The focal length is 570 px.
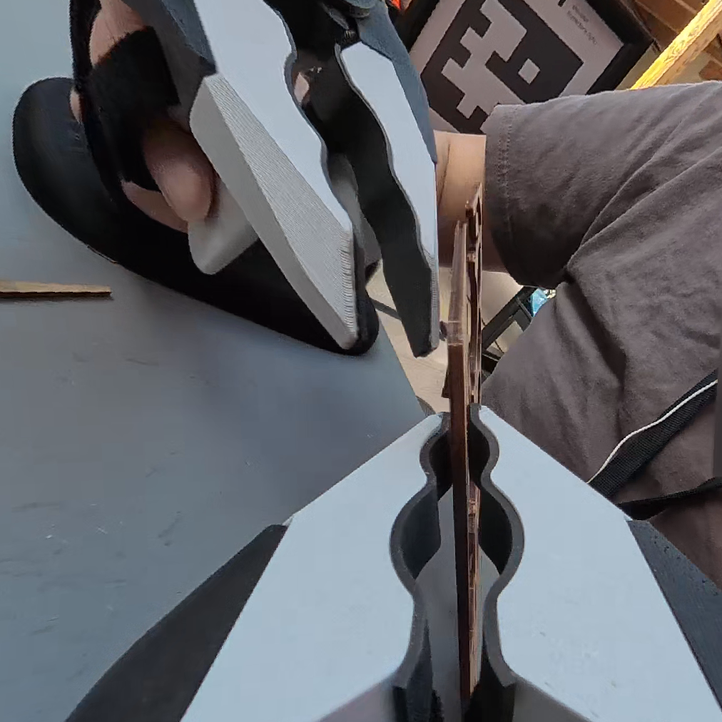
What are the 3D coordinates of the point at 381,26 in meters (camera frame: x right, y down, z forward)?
(0.011, -0.108, 0.218)

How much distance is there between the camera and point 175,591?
0.17 m

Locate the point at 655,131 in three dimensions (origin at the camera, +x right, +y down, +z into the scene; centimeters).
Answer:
(18.7, -13.9, 36.1)

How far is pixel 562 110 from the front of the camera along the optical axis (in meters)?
0.40

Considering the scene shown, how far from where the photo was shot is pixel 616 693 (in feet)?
0.19

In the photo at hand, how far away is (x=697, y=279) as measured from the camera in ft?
1.04

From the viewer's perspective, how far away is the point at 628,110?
37.7cm

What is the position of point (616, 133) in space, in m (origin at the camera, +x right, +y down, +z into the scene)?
(0.167, -0.141, 0.373)

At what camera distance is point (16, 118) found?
0.974 ft

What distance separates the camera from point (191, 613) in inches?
3.17

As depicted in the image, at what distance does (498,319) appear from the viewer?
2.35 meters

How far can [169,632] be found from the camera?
7.8 cm
